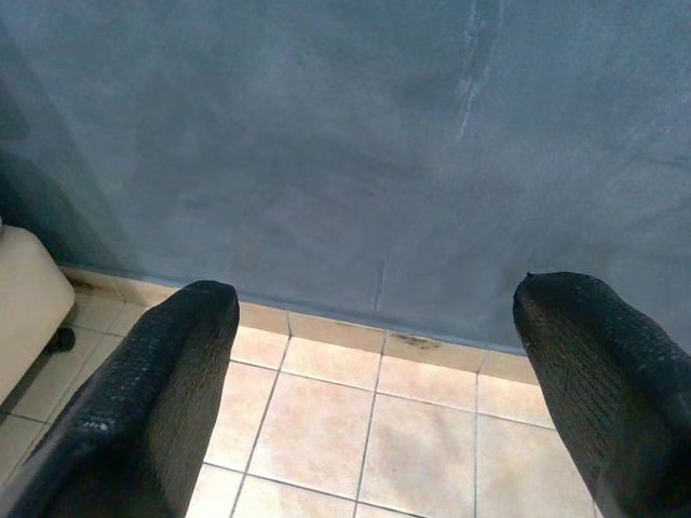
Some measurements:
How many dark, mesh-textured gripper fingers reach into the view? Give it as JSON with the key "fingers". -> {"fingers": 2}
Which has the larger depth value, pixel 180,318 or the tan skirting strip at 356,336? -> The more distant is the tan skirting strip at 356,336.
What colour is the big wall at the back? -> Dull blue-grey
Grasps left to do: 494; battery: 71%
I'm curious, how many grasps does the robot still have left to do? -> The robot has 494 grasps left to do.
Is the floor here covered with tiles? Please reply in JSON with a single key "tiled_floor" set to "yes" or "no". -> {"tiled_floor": "yes"}
